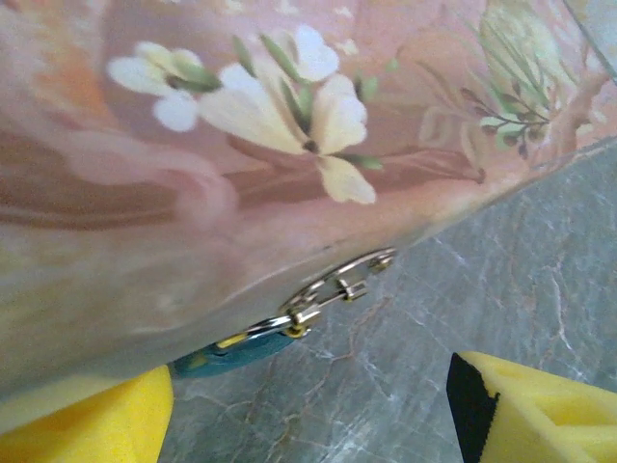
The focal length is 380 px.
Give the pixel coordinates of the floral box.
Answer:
[289,145]

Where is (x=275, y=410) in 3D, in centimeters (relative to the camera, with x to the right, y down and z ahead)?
(-0.9, 5.7, 12.2)

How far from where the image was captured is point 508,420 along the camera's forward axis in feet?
0.225

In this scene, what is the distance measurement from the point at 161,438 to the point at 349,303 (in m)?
0.083

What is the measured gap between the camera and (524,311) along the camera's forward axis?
195 mm

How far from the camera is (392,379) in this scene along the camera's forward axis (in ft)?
0.477

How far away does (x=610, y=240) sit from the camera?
10.34 inches

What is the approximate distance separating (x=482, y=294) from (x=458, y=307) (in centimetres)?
2.0

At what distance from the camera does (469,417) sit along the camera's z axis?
8.2cm

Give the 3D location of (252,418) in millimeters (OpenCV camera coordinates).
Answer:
(-16, 58, 118)

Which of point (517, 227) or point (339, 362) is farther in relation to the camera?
point (517, 227)

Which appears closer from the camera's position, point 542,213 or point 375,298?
point 375,298

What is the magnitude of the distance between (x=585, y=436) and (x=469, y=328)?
0.118m

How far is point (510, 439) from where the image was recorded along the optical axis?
0.223 ft

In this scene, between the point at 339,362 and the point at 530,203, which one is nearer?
the point at 339,362

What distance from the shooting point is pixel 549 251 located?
22.4 cm

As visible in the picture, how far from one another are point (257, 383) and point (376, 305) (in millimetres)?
58

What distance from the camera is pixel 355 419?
13.3 cm
